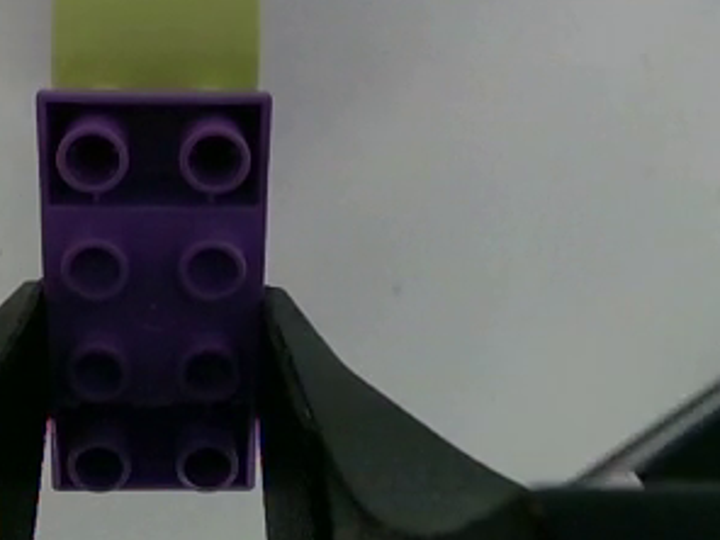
Where along the depth axis is the spot at (x=144, y=538), counting from the camera? I need it in cm. Digits only.
Answer: 31.4
How far does the camera sit from the spot at (x=246, y=368)? I need it in cm. Digits only.
Answer: 13.6
How far does the spot at (x=463, y=188) lie from the point of view of this shot? I need it in cm. Digits only.
Answer: 30.8
I need to know if the spot at (x=709, y=375) is closer than 20 cm to the camera.
Answer: No.
Between the spot at (x=144, y=538) and the spot at (x=463, y=188), how far is it? I need it in cm. Digits only.
Answer: 15.4
Estimate the camera's range to the spot at (x=480, y=456). I need it in cm. Digits only.
Answer: 37.4
Which one is farther, camera-wise: the spot at (x=232, y=83) or the spot at (x=696, y=1)?
Answer: spot at (x=696, y=1)
Can you measure the spot at (x=232, y=83) to the spot at (x=696, y=1)? I need it in cm. Digits only.
Answer: 22.9
